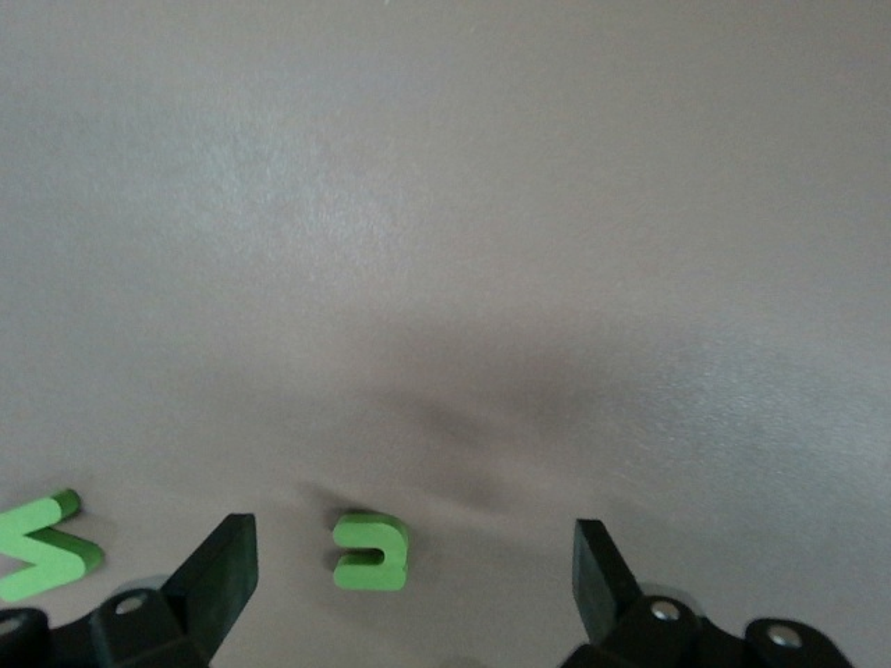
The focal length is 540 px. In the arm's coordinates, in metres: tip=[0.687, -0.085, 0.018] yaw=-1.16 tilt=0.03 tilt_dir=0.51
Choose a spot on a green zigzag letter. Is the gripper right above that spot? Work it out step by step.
Green zigzag letter: at (60, 557)
Spot straight below the gripper: (419, 519)
Offset right in the picture ≈ -0.120 m
Offset up in the picture ≈ -0.009 m
Picture right, in the arm's axes = (cos(yaw), sin(yaw)) = (cos(-1.16), sin(-1.16)) = (0.399, -0.917)
Picture up, in the arm's axes = (-sin(yaw), cos(yaw)) = (0.917, 0.399)
Move = offset right × picture right + offset up × picture up = -0.120 × (0.399, -0.917) + (-0.009) × (0.917, 0.399) = (-0.056, 0.106) m
New position = tip + move = (0.687, -0.085) + (-0.056, 0.106) = (0.631, 0.021) m
Distance to move = √((-0.056)² + 0.106²) = 0.120 m
Lined up (within 0.02 m)? 0.120 ≥ 0.02, so no
